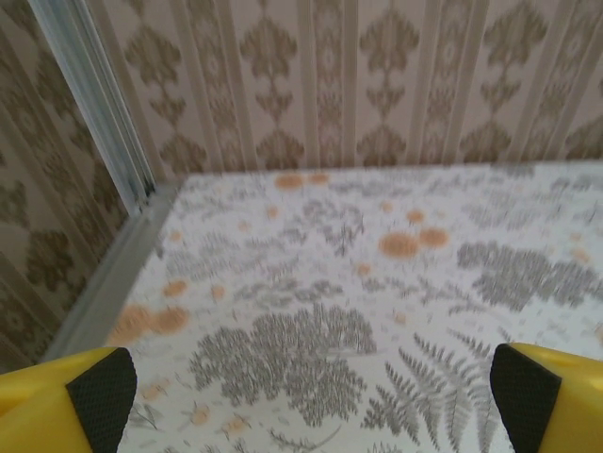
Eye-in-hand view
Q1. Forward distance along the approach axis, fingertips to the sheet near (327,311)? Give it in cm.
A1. about 20.1 cm

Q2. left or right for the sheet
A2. right

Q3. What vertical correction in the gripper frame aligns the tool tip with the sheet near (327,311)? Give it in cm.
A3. down 14.6 cm

